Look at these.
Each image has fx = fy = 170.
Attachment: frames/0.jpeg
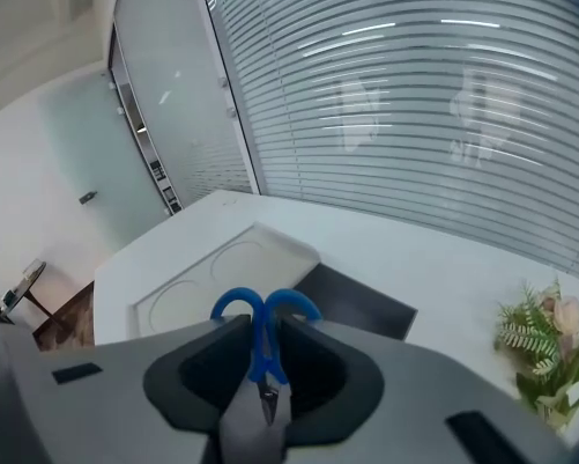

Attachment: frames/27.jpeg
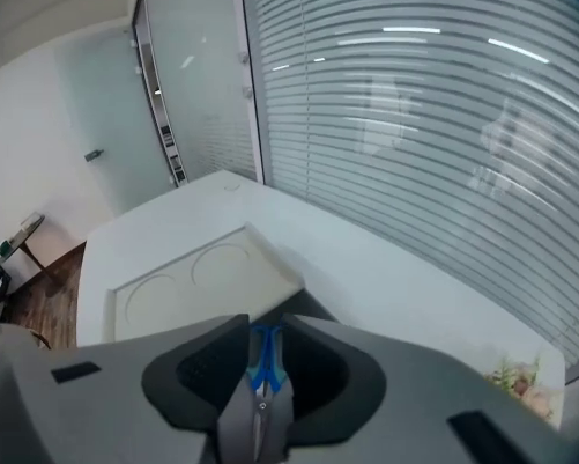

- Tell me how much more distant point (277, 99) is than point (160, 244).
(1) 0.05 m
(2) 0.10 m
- (1) 0.05 m
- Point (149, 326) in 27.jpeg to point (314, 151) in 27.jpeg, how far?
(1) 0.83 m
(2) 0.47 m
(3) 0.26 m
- (2) 0.47 m
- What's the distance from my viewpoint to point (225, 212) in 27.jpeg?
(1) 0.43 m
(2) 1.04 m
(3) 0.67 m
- (1) 0.43 m
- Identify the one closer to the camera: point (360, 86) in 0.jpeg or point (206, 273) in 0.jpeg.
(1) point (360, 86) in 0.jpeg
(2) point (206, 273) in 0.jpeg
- (2) point (206, 273) in 0.jpeg
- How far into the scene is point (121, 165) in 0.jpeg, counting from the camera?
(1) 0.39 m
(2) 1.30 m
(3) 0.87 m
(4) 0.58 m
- (2) 1.30 m
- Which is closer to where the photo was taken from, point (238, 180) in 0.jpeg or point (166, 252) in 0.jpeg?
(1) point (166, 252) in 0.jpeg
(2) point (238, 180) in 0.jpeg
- (1) point (166, 252) in 0.jpeg
